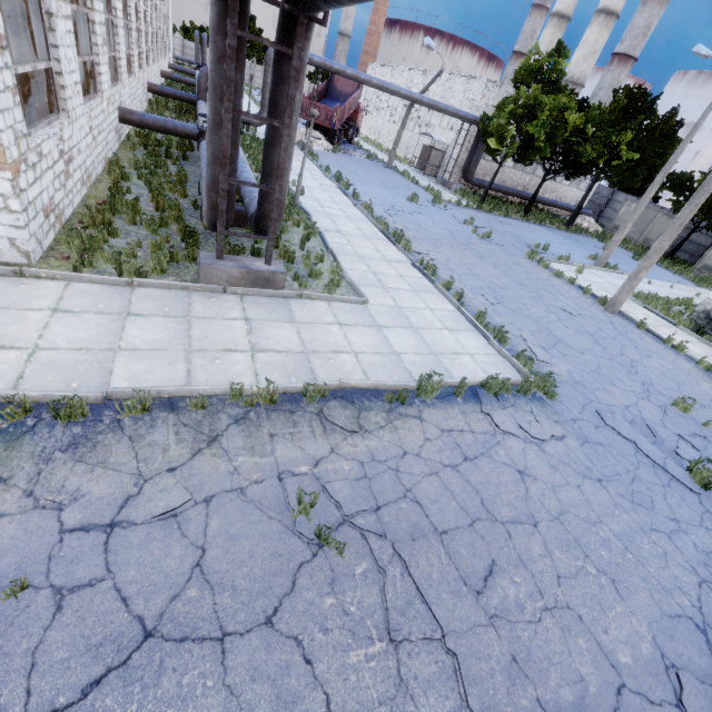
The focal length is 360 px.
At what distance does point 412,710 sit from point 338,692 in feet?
2.18

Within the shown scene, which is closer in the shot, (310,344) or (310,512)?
(310,512)

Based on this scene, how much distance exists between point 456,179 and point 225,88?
31095 millimetres

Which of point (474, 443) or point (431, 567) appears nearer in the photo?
point (431, 567)

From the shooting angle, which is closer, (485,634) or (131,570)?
(131,570)

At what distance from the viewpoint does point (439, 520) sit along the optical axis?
4.66 m

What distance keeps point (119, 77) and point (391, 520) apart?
64.6 ft

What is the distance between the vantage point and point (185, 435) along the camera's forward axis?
15.2ft

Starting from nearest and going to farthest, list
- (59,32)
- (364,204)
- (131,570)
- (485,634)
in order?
1. (131,570)
2. (485,634)
3. (59,32)
4. (364,204)

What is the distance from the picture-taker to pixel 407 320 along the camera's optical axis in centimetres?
891

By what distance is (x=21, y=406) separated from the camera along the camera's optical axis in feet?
14.2

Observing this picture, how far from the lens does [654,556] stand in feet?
16.9

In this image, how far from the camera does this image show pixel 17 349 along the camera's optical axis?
4.97 m

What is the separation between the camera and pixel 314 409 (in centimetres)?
561

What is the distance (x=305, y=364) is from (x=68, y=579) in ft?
13.5

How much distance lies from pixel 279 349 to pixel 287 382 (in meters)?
0.84

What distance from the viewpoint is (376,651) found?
336cm

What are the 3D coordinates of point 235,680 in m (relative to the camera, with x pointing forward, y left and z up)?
(2.94, 1.00, -2.68)

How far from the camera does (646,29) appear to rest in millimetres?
78125

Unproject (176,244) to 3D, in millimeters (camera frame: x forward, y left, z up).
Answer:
(8781, 4432, 2758)

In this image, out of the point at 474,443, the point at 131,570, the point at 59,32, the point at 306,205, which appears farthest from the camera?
the point at 306,205

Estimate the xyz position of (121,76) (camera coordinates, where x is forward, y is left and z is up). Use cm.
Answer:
(1460, 961, 1148)

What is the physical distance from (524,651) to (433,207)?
2211 centimetres
